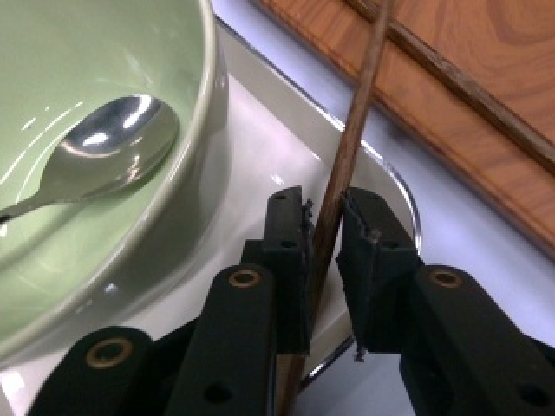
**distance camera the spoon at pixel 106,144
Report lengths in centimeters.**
13 centimeters

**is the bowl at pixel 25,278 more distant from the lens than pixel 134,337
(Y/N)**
Y

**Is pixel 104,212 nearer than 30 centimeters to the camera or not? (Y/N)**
Y

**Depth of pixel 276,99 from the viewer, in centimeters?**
14 centimeters

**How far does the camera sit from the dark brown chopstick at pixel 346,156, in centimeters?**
10 centimeters

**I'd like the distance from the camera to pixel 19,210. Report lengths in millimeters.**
108 millimeters

